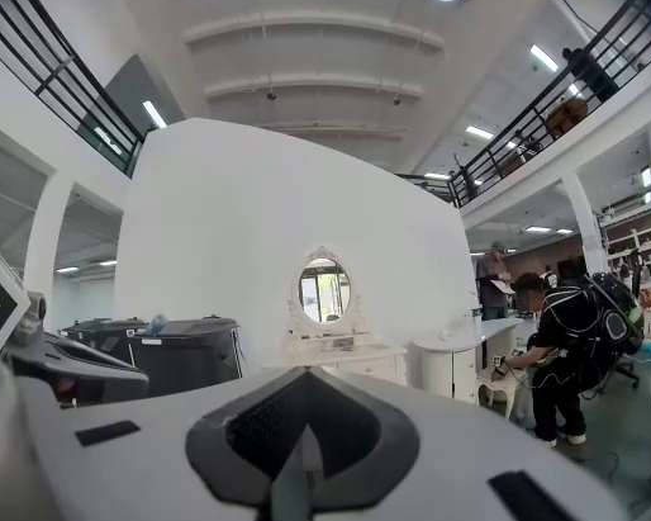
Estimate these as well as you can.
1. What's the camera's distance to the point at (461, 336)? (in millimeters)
1293 millimeters
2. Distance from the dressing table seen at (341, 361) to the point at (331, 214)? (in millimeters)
1272 millimeters
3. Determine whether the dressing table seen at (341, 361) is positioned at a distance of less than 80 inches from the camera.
Yes
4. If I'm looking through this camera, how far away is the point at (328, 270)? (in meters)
1.688 meters
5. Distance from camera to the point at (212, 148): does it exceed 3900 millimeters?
No
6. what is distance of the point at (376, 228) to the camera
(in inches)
72.3 inches
